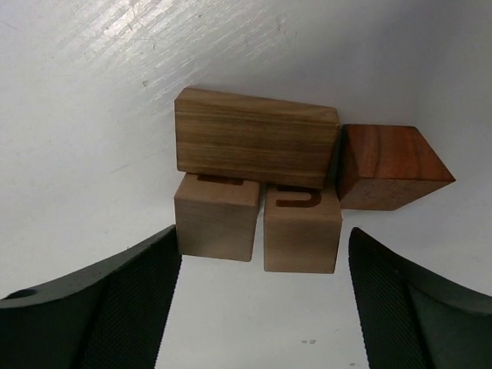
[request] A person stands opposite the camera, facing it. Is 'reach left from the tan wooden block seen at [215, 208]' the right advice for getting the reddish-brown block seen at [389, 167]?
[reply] yes
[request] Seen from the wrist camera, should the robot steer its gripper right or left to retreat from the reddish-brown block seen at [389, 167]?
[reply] left
